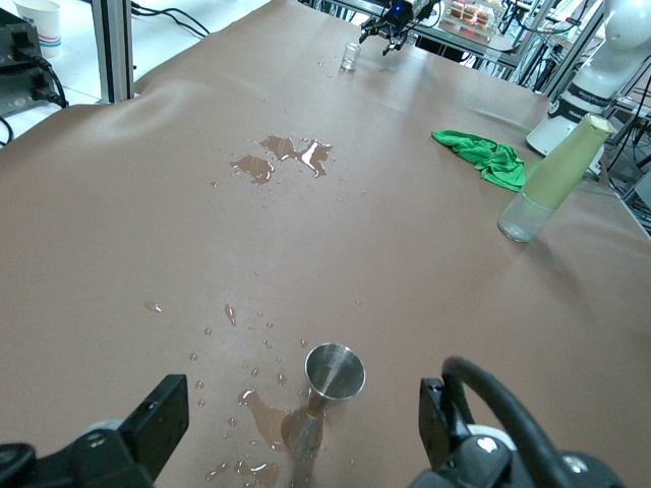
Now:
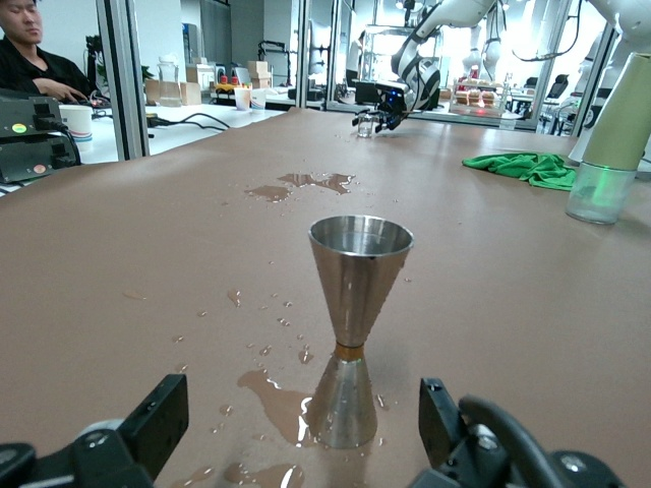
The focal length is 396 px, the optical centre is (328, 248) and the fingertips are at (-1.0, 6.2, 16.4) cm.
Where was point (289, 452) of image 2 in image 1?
[269, 455]
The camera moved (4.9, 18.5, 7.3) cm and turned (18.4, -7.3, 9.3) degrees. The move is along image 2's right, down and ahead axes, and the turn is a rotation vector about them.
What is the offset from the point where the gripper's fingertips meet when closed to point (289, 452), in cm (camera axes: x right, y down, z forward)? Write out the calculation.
Match in image 1: (269, 455)
Lens distortion: small
With the camera's turn undone = (269, 455) rotated by (-18.4, 7.3, -9.3) degrees = (366, 660)
Shift in y = 660 - 452 = 208 px
Pixels from centre = 660 - 248 = 412 px
Depth = (focal length × move down - pixels from centre × move ahead) / shift = (396 × 18.5 - 412 × 7.3) / 208 = (7326 - 3007.6) / 208 = 4318.4 / 208 = 20.8 cm
Right of the camera ≈ -2.1 cm
Down from the camera ≈ 10.9 cm
Offset = (right, down, depth) - fingertips = (-2.1, 10.9, 20.8) - (-1.0, 6.2, 16.4) = (-1.1, 4.7, 4.4) cm
Would closing now pinch that exact spot? no
